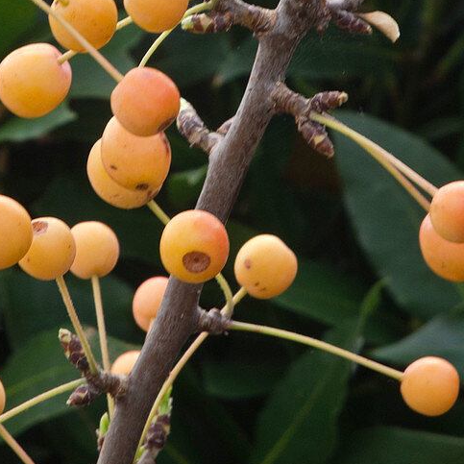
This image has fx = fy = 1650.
Based on the photo, the length of the fruit stem @ <316, 345> is estimated at 25 mm.
